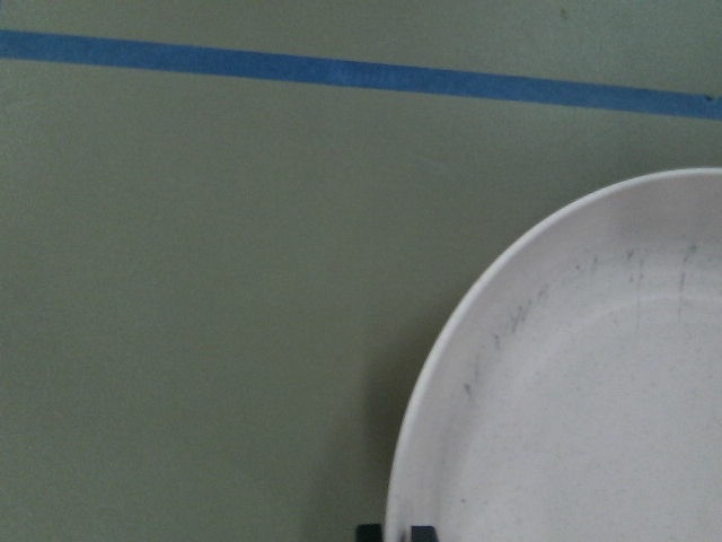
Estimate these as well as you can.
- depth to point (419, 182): 7.3 inches
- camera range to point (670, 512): 6.8 inches
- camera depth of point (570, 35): 7.9 inches
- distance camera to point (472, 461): 6.6 inches
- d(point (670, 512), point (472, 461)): 2.8 inches
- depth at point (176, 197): 6.8 inches
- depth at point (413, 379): 7.0 inches
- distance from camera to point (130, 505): 6.3 inches
